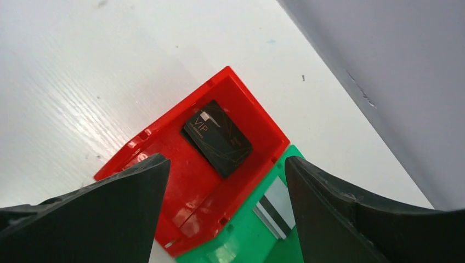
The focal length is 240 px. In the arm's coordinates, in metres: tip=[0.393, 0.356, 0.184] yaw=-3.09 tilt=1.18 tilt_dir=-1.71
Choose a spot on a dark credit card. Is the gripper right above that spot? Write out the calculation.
Dark credit card: at (212, 132)
Going straight down, the gripper lands at: (174, 176)
Gap right in the picture ≈ 0.042 m
Gap up in the picture ≈ 0.056 m
Picture right, in the arm's axes = (cos(yaw), sin(yaw)) = (cos(-3.09), sin(-3.09)) = (-0.999, -0.052)
Picture up, in the arm's axes = (-sin(yaw), cos(yaw)) = (0.052, -0.999)
Move = gap right × picture right + gap up × picture up = 0.042 × (-0.999, -0.052) + 0.056 × (0.052, -0.999) = (-0.039, -0.058) m
New position = tip + move = (0.393, 0.356) + (-0.039, -0.058) = (0.354, 0.298) m
Length of the move = √((-0.039)² + (-0.058)²) = 0.070 m
Lined up (within 0.02 m)? 0.070 ≥ 0.02, so no
